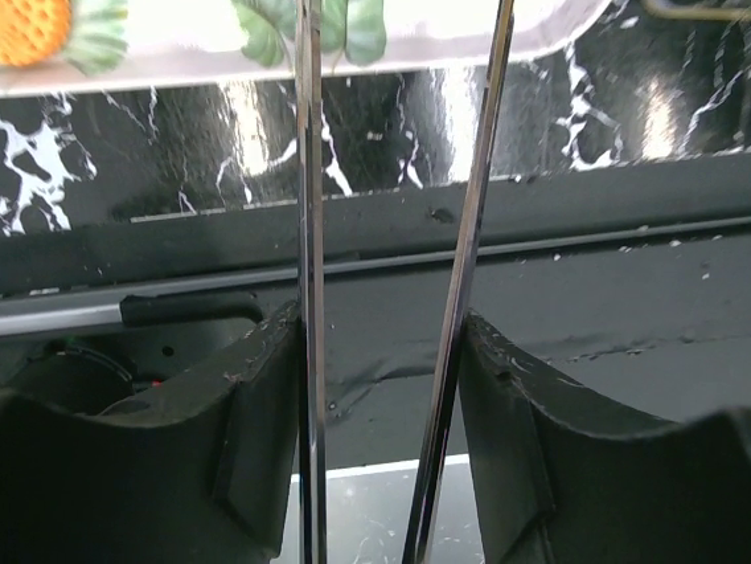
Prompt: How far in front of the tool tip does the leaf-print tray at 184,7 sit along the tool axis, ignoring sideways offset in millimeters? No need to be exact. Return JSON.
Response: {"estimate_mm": 129}

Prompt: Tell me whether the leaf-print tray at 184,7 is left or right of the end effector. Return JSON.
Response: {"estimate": "left"}

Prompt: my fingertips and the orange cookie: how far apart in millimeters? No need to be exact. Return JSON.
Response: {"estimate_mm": 188}

